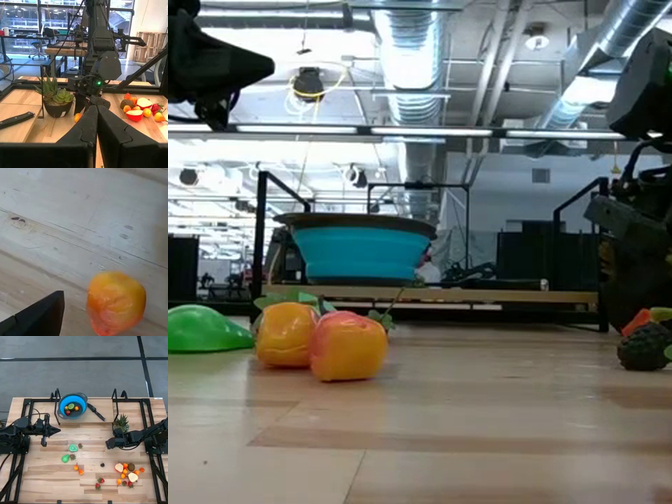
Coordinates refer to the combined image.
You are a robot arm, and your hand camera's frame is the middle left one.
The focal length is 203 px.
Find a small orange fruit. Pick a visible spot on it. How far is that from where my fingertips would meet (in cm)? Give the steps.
Where the fingertips would meet: pixel (118, 299), depth ≈ 10.9 cm
Small orange fruit: pixel (115, 304), depth ≈ 9.2 cm
Forward = object depth − fingertip depth = 9.2 − 10.9 = -1.7 cm
Right of the fingertips ≈ -0.3 cm
Down from the fingertips ≈ -0.1 cm
Total distance = √(forward² + right² + down²) = √((-1.7)² + (-0.3)² + (-0.1)²) = 1.7 cm
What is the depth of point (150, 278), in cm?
11.7
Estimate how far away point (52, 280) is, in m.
0.127
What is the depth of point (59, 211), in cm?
13.2
